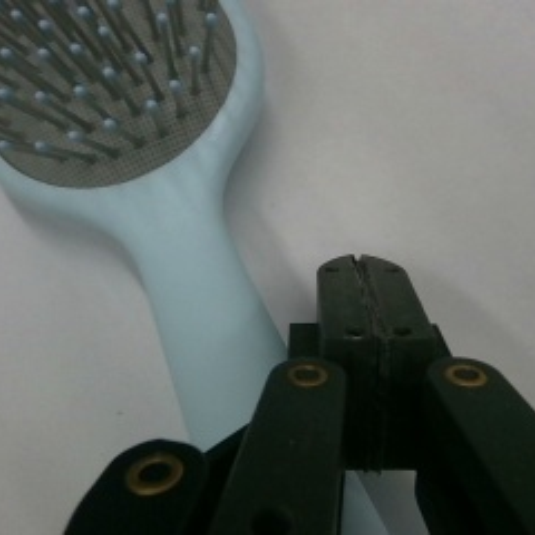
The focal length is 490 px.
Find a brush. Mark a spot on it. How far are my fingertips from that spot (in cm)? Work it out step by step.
Where the fingertips would meet: at (353, 295), depth ≈ 11.2 cm
Brush: at (108, 92), depth ≈ 9.7 cm
Forward = object depth - fingertip depth = 9.7 - 11.2 = -1.5 cm
Right of the fingertips ≈ -5.0 cm
Down from the fingertips ≈ -4.2 cm
Distance = sqrt(forward^2 + right^2 + down^2) = sqrt((-1.5)^2 + (-5.0)^2 + (-4.2)^2) = 6.7 cm
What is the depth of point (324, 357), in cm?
7.5
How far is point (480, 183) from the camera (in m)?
0.125
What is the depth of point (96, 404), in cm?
11.4
